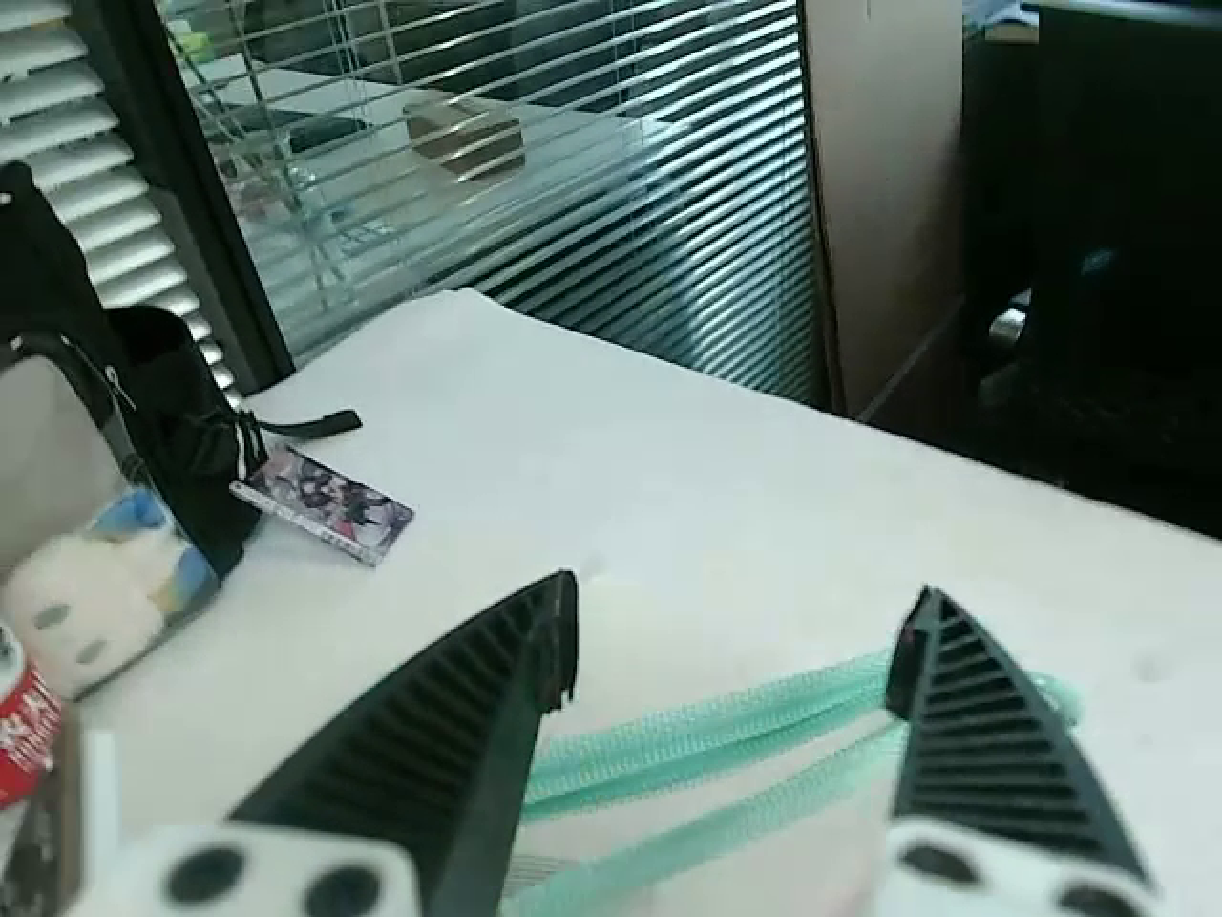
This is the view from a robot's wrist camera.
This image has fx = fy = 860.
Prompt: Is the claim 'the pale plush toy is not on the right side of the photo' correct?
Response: yes

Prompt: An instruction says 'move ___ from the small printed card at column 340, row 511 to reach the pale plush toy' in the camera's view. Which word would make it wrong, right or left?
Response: right

